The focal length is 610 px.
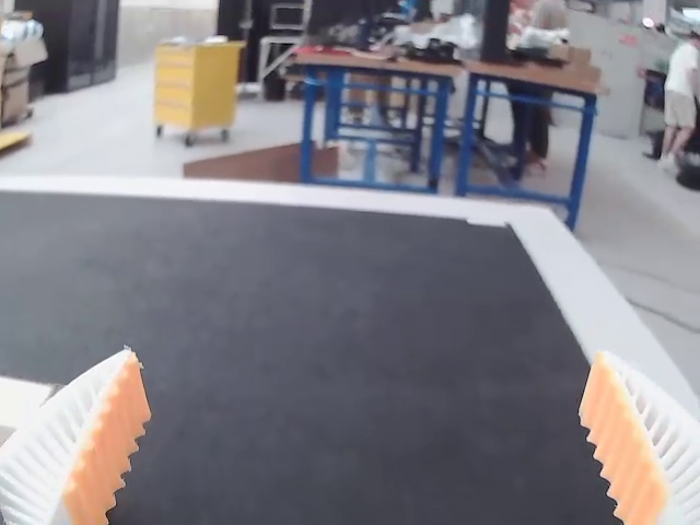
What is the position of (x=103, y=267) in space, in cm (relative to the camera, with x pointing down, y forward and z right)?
(-1.0, 70.2, -32.2)

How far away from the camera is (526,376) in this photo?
1.812ft

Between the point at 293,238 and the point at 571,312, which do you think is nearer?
the point at 571,312

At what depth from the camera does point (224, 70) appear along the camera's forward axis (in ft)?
15.354

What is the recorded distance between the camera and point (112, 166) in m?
3.975

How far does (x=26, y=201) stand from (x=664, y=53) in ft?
25.786

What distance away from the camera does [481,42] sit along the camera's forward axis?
9.072 feet

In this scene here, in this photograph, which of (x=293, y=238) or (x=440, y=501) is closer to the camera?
(x=440, y=501)

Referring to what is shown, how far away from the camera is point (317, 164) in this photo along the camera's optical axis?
3415 millimetres

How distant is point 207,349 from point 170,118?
183.81 inches

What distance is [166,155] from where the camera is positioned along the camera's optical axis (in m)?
4.355

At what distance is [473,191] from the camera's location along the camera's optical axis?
3.465 metres

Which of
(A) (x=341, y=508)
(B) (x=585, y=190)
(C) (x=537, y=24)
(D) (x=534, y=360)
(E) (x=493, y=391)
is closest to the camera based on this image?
(A) (x=341, y=508)

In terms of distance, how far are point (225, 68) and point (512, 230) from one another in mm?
4291

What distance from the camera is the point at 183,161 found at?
4.193m

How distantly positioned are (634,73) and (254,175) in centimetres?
588.7

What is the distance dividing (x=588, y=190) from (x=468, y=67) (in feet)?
8.162

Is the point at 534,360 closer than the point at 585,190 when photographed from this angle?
Yes

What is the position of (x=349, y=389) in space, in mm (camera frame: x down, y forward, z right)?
(98, 513, -8)

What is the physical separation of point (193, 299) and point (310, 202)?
1.348 ft

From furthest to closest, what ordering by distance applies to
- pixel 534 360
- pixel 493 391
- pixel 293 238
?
pixel 293 238 > pixel 534 360 > pixel 493 391

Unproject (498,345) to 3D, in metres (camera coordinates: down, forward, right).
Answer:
(0.072, 0.606, 0.144)

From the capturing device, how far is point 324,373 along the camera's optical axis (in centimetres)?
53.4
